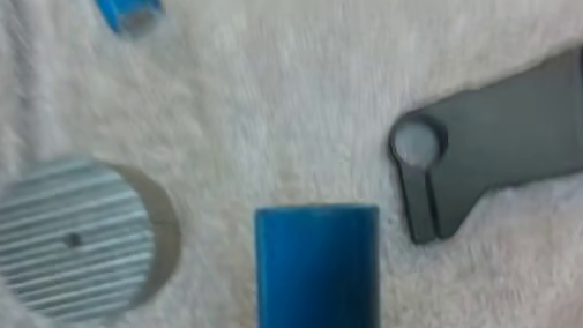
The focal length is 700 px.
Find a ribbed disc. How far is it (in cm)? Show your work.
Pixel: (73, 233)
Endpoints: (57, 161), (89, 318)
Apparent span = √((89 − 57)² + (318 − 161)²) = 160 px
Physical span ≈ 4.7 cm
Distance from the camera = focal length × physical span ÷ apparent span = 700 × 4.7 ÷ 160 = 20.6 cm
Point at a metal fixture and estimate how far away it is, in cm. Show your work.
Pixel: (535, 126)
Endpoints: (507, 79), (547, 177)
Apparent span = √((547 − 507)² + (177 − 79)²) = 106 px
Physical span ≈ 3.1 cm
Distance from the camera = focal length × physical span ÷ apparent span = 700 × 3.1 ÷ 106 = 20.5 cm
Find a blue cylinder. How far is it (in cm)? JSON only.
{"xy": [316, 251], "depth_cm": 8.2}
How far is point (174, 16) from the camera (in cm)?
22.6
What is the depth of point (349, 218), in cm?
8.3
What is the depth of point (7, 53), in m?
0.234
